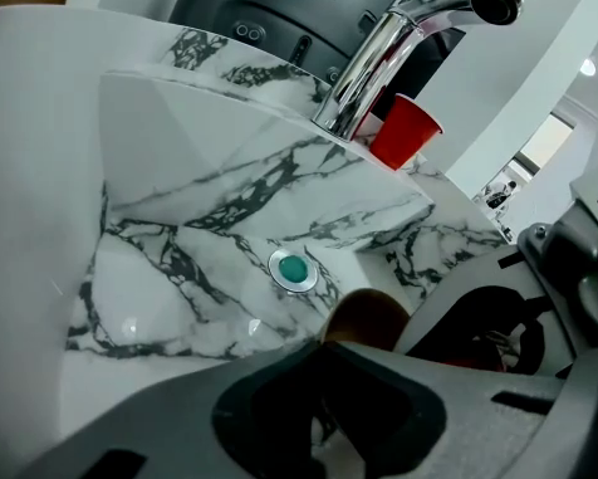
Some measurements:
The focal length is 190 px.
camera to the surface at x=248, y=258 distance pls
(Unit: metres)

about 0.197 m

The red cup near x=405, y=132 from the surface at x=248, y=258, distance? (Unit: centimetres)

about 23.0 cm

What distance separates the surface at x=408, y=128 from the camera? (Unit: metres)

about 0.184 m

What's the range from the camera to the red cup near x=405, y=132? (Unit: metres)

about 0.189 m

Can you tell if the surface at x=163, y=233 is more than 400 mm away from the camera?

no

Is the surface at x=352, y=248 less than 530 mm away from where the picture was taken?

yes

